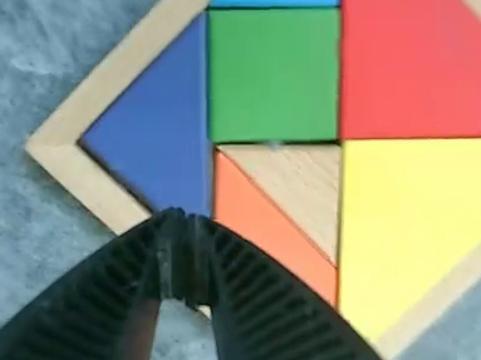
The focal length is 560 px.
breadth of the green square near x=274, y=74 = 0.04 m.
the slim orange triangle near x=266, y=226 depth value = 0.16 m.
the large red triangle near x=423, y=44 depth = 0.15 m.
range to the square wooden tray near x=185, y=6 = 0.15 m.
the green square near x=274, y=74 z-depth = 0.15 m.
the large yellow triangle near x=436, y=218 z distance from camera = 0.16 m.
